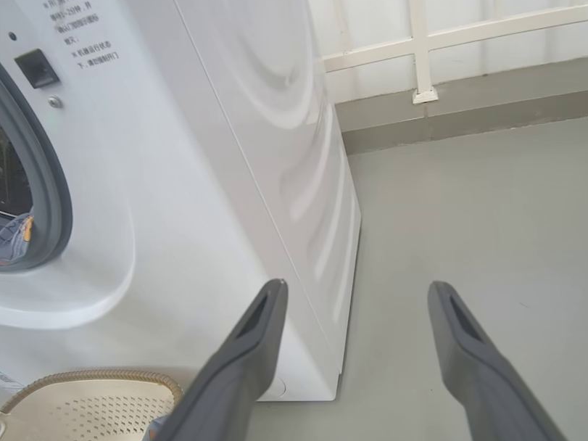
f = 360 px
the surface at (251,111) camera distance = 33.3 centimeters.
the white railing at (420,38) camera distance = 92.1 centimeters.
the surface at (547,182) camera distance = 67.6 centimeters.
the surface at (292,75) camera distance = 44.4 centimeters.
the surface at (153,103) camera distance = 24.3 centimeters.
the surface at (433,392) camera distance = 43.8 centimeters.
